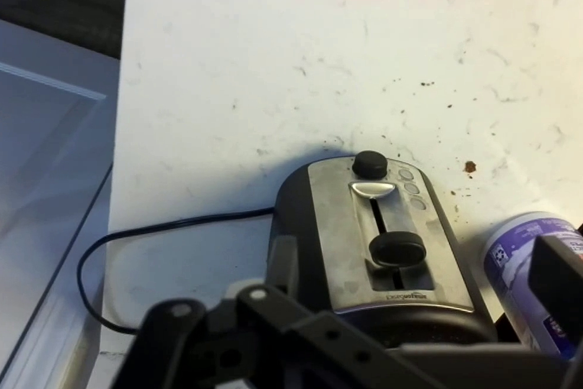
* **the round black knob distance from viewpoint (centimeters):** 34.7
* **the lever width, estimated (centimeters):** 2.3
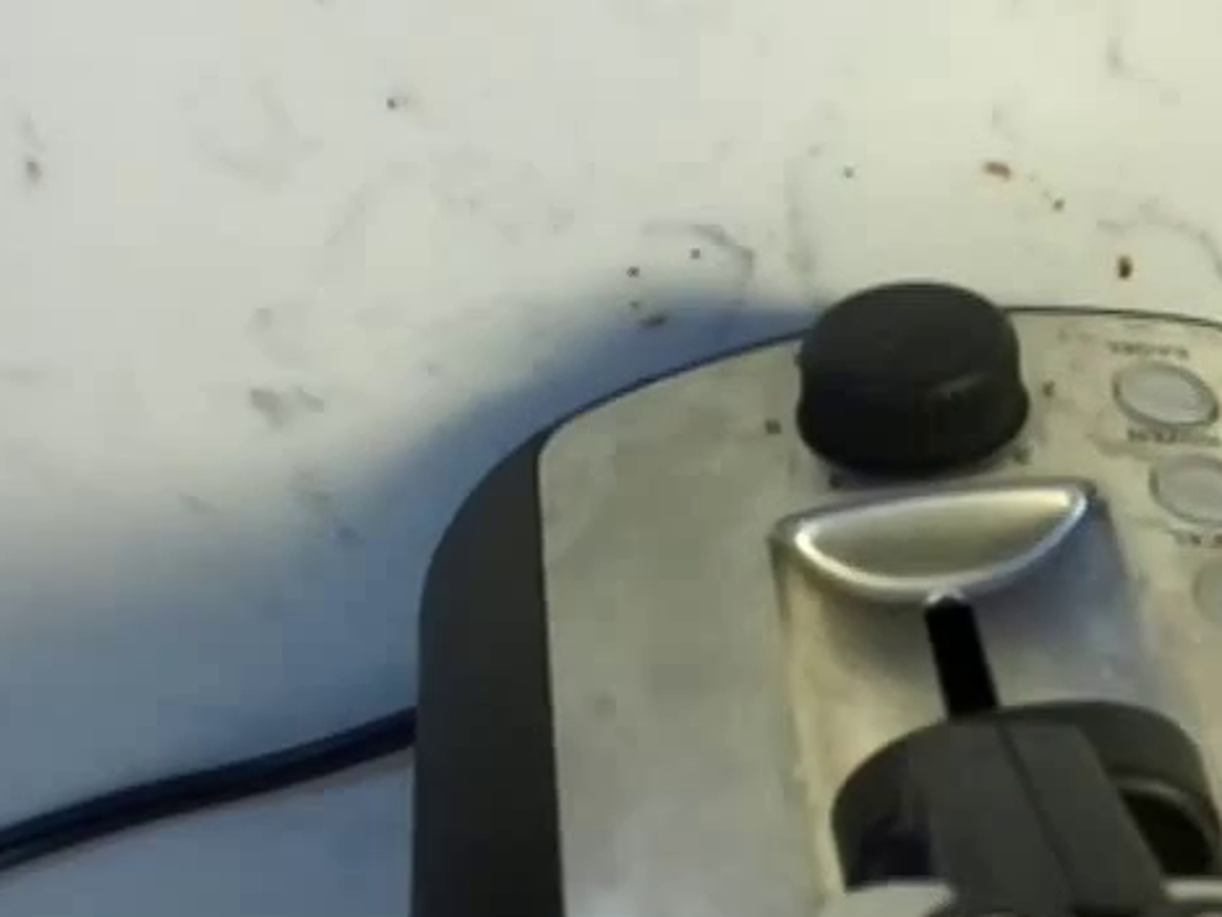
* **the round black knob distance from viewpoint (centimeters):** 23.0
* **the round black knob width, estimated (centimeters):** 2.7
